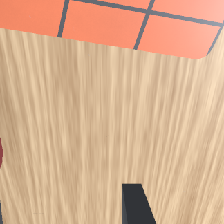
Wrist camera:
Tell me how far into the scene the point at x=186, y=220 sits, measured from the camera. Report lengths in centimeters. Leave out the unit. 40.6
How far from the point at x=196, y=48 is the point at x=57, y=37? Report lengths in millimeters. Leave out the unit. 99
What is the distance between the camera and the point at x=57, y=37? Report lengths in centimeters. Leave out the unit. 24.2
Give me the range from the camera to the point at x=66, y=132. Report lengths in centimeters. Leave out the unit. 29.9
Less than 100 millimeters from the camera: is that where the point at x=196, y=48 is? no
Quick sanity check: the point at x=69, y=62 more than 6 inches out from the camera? yes
